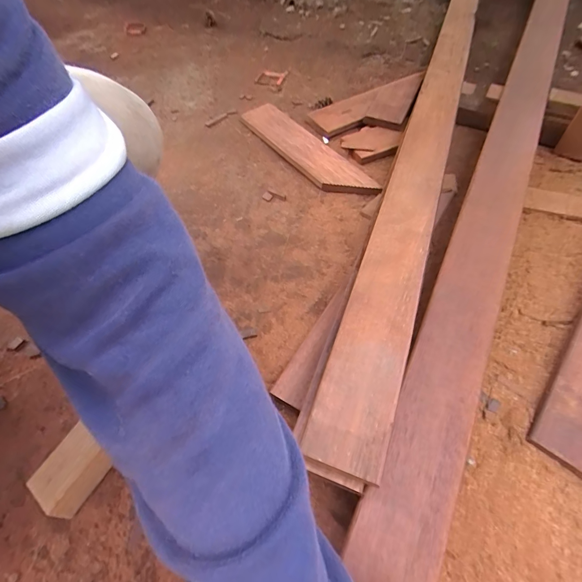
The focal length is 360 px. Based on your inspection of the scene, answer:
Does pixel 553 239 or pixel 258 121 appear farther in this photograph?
pixel 258 121

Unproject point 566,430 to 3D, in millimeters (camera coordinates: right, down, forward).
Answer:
(350, 177, 455)

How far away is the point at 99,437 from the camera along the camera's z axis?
19.8cm

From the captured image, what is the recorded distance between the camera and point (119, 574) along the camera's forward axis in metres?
0.397

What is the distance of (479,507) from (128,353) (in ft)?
1.477

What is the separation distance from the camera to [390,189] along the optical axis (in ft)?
2.048

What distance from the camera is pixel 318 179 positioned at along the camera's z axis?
2.445 ft

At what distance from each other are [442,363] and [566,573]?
251mm

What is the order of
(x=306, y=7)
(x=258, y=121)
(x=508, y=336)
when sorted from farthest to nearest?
(x=306, y=7)
(x=258, y=121)
(x=508, y=336)

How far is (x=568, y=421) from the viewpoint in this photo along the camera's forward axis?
46.0cm

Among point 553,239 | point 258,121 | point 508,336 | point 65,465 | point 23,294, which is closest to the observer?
point 23,294

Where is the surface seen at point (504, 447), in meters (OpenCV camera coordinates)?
(0.272, 0.200, 0.458)

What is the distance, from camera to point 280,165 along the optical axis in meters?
0.780

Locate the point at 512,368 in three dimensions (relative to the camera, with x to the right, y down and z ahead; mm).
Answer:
(324, 113, 524)

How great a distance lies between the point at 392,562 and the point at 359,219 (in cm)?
54.1

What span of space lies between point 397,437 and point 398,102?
31.27 inches

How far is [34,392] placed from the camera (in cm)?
51.4

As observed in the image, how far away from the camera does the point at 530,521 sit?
0.413 m

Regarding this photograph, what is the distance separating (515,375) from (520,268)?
0.698 feet

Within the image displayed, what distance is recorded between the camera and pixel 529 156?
623mm

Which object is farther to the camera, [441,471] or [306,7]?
[306,7]

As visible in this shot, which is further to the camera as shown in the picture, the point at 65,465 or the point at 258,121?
the point at 258,121

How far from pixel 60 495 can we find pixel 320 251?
50.8cm
